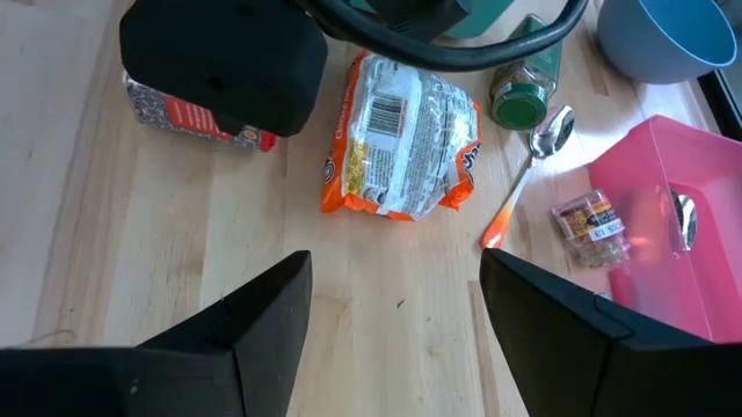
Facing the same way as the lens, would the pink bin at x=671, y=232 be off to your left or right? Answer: right
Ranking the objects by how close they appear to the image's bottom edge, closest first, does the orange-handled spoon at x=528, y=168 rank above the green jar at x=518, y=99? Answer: yes
